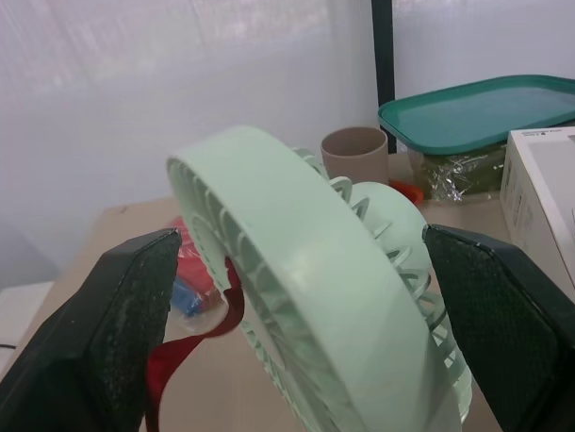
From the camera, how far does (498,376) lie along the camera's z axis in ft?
0.233

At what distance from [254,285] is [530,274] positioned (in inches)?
2.07

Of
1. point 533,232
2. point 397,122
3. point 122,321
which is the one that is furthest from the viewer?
point 397,122

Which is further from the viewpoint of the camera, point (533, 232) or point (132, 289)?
point (533, 232)

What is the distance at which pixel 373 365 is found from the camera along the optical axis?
0.070 metres

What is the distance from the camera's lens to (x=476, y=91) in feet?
1.713

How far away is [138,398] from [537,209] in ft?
1.071

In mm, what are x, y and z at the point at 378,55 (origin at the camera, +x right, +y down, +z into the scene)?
(147, -260, 597)

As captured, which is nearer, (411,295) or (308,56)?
(411,295)

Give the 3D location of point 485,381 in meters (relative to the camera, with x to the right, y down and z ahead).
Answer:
(0.041, 0.034, 0.076)

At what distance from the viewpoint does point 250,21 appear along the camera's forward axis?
1.908 ft

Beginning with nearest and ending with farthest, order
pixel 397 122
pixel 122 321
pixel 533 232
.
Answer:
pixel 122 321
pixel 533 232
pixel 397 122

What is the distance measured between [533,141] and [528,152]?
2.3 cm

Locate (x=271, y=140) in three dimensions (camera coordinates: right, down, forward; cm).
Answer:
(-0.4, -1.9, 9.3)

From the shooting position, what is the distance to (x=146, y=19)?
0.572 meters

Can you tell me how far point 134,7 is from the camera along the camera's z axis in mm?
562

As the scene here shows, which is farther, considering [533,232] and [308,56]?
[308,56]

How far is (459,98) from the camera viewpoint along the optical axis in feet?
1.717

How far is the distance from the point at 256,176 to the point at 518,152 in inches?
13.95

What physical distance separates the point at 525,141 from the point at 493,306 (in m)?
0.363

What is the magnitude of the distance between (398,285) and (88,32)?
67.9cm

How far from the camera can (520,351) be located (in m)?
0.064

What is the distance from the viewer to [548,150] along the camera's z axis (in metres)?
0.344
